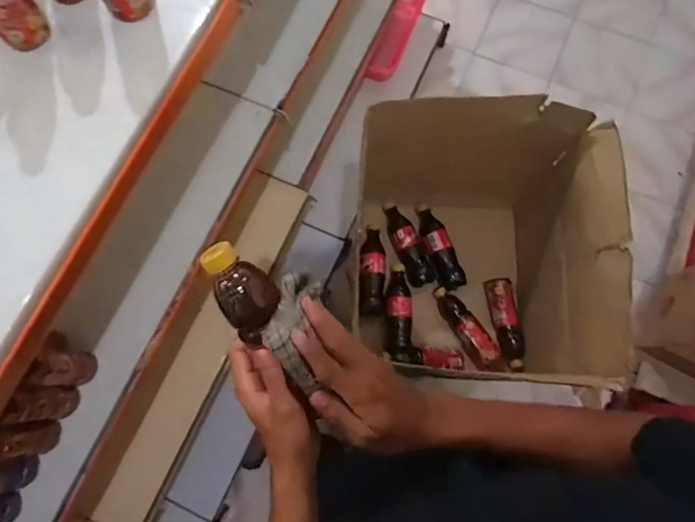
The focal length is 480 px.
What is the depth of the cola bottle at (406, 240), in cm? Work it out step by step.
Edges: (387, 202), (425, 285)
True size: about 21.1 cm
Apparent size = sqrt((425 - 387)^2 + (285 - 202)^2) = 91 px
Distance from the camera = focal length * true size / apparent size = 480 * 21.1 / 91 = 111.3 cm
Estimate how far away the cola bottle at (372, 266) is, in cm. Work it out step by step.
Edges: (373, 227), (372, 316)
True size: about 20.5 cm
Apparent size = sqrt((373 - 372)^2 + (316 - 227)^2) = 89 px
Distance from the camera = focal length * true size / apparent size = 480 * 20.5 / 89 = 110.6 cm
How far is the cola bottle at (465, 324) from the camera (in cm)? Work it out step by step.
Edges: (437, 287), (497, 371)
True size: about 23.1 cm
Apparent size = sqrt((497 - 437)^2 + (371 - 287)^2) = 103 px
Distance from the camera = focal length * true size / apparent size = 480 * 23.1 / 103 = 107.7 cm
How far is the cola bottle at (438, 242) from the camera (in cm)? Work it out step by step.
Edges: (421, 205), (456, 289)
True size: about 21.1 cm
Apparent size = sqrt((456 - 421)^2 + (289 - 205)^2) = 91 px
Distance from the camera = focal length * true size / apparent size = 480 * 21.1 / 91 = 111.3 cm
